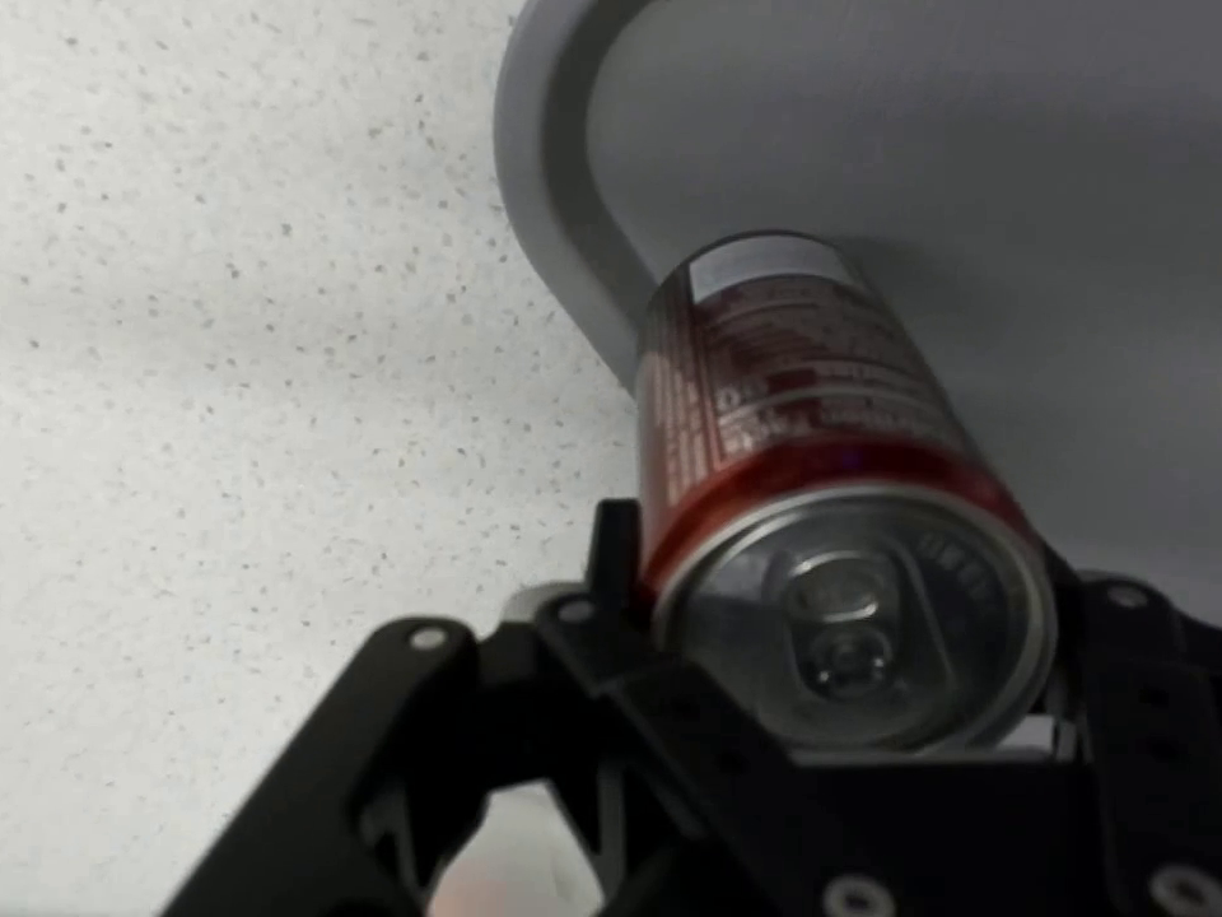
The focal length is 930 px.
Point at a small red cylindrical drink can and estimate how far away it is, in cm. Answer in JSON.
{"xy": [848, 581], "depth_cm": 12.9}
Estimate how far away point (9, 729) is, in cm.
35.2
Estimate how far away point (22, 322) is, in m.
0.259
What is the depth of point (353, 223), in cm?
24.1
